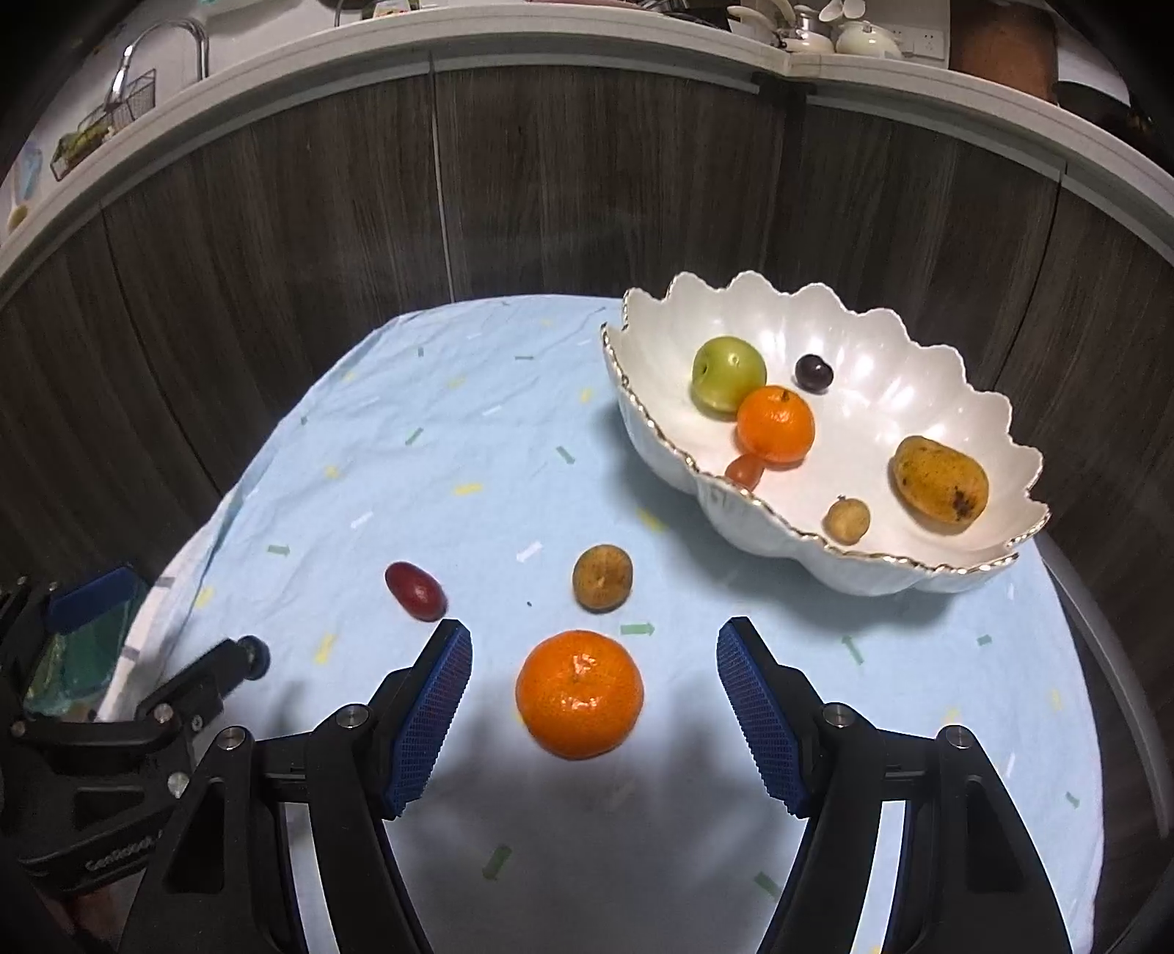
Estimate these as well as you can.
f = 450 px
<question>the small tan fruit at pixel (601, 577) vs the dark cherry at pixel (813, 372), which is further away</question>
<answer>dark cherry</answer>
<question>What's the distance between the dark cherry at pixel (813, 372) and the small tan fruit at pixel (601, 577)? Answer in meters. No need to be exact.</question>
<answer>0.23</answer>
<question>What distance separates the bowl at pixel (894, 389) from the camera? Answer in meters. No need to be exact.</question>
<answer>0.29</answer>
